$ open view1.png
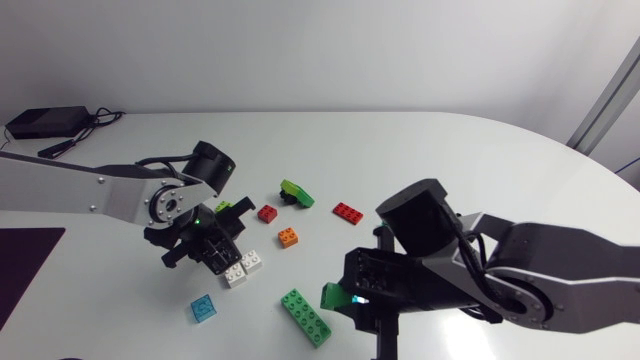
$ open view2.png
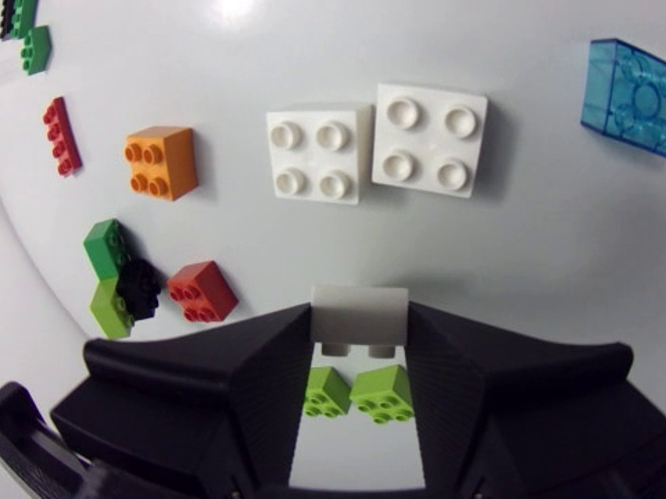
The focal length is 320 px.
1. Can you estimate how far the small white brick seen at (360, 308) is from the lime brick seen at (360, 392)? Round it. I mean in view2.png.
9 cm
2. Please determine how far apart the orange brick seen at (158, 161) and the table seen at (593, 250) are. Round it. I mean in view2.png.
19 cm
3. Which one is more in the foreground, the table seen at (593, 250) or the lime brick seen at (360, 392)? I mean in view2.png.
The table
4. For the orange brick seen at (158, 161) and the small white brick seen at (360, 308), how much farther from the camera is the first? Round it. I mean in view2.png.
2 cm
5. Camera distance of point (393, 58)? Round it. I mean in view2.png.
9 cm
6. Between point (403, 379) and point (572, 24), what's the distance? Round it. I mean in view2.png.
18 cm
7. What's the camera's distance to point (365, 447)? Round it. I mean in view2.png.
26 cm
